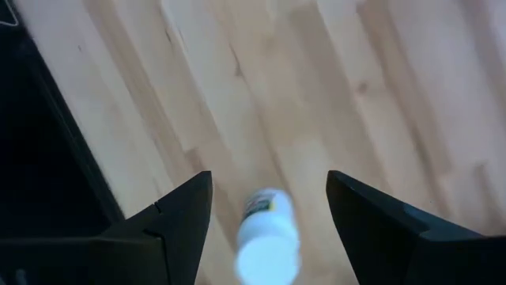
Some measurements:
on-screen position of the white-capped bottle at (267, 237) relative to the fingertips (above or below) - below
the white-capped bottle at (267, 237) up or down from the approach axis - down
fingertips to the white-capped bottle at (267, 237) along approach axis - 46 mm
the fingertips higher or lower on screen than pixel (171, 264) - higher
